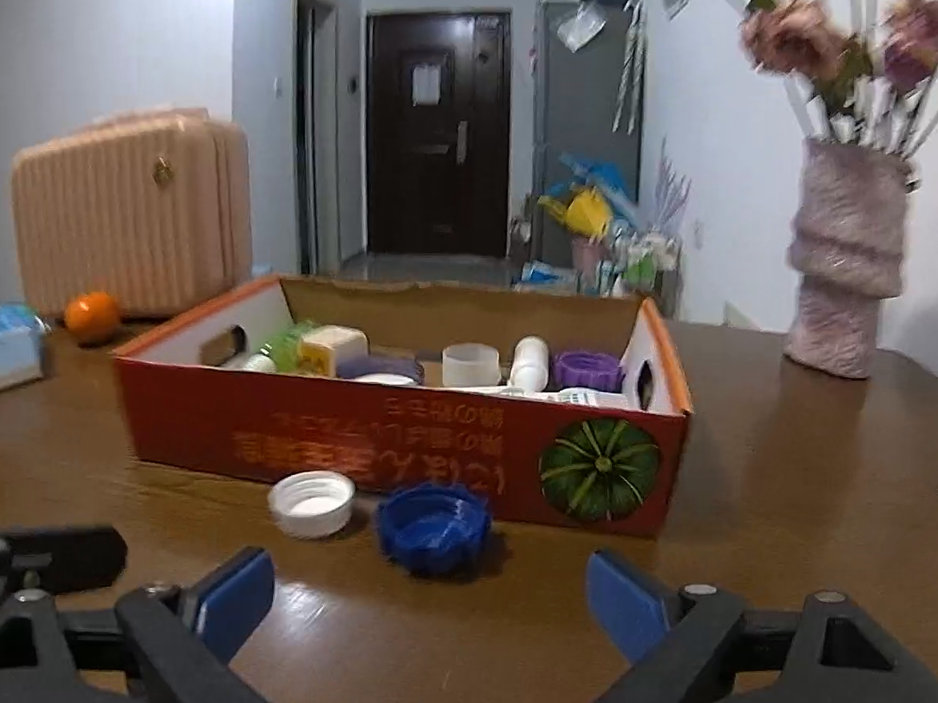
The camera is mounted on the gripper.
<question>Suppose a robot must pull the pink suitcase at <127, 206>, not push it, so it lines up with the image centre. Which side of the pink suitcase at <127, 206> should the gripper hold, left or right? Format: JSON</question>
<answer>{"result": "right"}</answer>
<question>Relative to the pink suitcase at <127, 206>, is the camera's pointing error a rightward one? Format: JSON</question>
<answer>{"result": "yes"}</answer>
